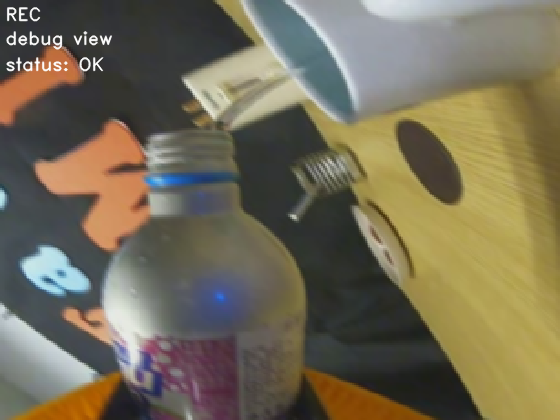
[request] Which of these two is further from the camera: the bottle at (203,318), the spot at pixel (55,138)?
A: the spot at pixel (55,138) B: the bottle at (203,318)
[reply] A
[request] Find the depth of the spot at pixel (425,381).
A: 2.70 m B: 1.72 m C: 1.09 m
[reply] C
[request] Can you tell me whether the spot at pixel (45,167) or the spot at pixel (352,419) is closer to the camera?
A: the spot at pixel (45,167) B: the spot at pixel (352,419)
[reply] B
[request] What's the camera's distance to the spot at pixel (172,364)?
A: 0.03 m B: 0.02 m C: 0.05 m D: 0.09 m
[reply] D
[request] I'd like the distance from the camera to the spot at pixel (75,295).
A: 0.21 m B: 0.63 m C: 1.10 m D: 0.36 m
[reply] C
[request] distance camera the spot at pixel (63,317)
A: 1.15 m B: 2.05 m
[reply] A
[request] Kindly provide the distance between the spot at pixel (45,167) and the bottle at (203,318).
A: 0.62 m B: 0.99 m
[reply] B
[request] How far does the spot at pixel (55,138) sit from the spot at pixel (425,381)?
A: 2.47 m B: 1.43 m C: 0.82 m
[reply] B
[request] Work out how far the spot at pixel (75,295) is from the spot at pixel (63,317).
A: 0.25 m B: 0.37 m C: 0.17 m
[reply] C
